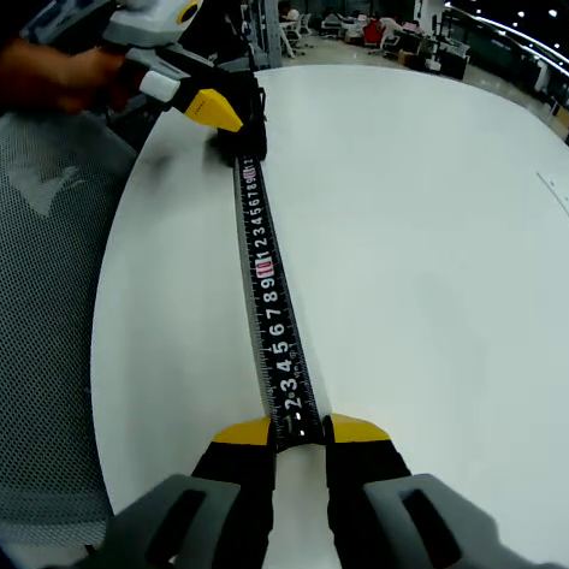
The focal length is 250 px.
Across, is the black tape measure seen at (283,375) bigger than 4.7 cm? Reply YES or NO.
NO
What distance separates the black tape measure seen at (283,375) from the camera, in cm?
12.1 cm
